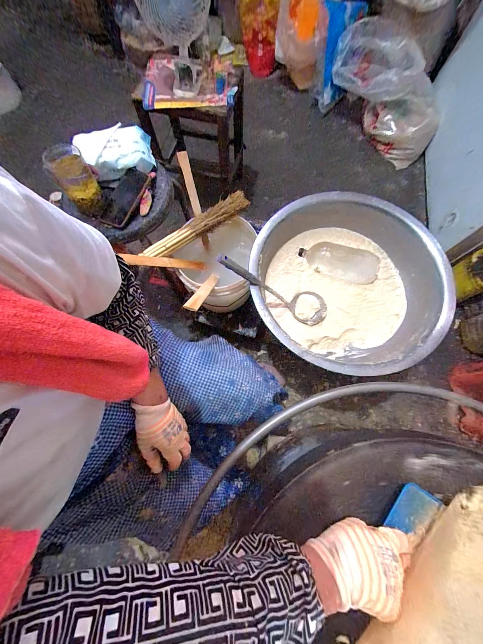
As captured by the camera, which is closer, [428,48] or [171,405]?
[171,405]

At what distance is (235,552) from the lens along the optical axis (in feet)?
0.999

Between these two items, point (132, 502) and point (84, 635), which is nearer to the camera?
point (84, 635)

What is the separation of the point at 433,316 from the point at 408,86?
3.899 ft

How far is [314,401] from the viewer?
44.1cm

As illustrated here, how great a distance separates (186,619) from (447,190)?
1540 millimetres

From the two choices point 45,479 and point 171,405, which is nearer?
point 45,479

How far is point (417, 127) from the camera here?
1194 mm

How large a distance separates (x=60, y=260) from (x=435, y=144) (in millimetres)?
1654

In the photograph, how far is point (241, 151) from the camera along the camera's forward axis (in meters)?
1.160

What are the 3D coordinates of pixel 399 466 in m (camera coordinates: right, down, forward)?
(0.256, 0.234, 0.392)

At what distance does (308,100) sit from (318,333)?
149.3cm

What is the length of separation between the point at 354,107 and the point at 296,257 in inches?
45.23

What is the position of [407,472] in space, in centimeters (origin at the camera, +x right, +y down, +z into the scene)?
(26.6, 24.1, 38.8)

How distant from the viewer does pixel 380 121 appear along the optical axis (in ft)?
4.042

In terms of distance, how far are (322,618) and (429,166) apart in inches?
65.42

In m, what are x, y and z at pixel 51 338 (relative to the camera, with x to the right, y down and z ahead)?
(-0.145, 0.013, 0.184)

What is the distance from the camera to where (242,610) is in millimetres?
228

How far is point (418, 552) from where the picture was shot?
35.3cm

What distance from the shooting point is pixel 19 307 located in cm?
16.8

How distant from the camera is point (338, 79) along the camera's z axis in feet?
4.332

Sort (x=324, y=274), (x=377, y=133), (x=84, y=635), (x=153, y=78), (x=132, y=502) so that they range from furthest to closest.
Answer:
1. (x=377, y=133)
2. (x=153, y=78)
3. (x=324, y=274)
4. (x=132, y=502)
5. (x=84, y=635)

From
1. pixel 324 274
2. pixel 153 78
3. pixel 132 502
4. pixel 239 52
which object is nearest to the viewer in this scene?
pixel 132 502
